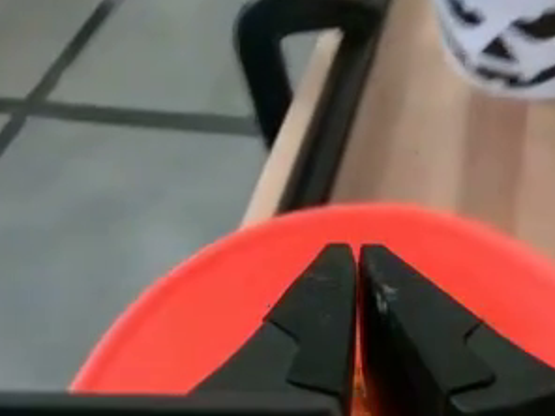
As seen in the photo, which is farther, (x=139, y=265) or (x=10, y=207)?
(x=10, y=207)

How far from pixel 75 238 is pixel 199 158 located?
1.212 feet

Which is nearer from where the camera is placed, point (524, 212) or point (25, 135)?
point (524, 212)

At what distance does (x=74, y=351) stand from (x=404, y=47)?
1.16 meters

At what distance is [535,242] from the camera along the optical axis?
287mm

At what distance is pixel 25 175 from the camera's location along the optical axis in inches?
67.73

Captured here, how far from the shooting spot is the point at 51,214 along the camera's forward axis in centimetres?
160.6

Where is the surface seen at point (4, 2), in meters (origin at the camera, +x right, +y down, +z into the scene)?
(-1.069, -0.807, 2.372)

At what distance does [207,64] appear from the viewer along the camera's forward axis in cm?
186.1

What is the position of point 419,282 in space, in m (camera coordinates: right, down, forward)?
(0.020, 0.010, 0.087)

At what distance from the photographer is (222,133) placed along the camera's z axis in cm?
165.8

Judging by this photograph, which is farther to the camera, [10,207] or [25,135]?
[25,135]

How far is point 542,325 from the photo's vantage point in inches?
6.33

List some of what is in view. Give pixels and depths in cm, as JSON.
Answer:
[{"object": "orange bucket", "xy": [507, 304], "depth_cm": 16.8}]

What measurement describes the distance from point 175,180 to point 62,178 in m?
0.33

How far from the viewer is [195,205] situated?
152.0cm

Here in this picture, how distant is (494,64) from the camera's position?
330mm

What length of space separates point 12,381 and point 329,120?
1218 millimetres
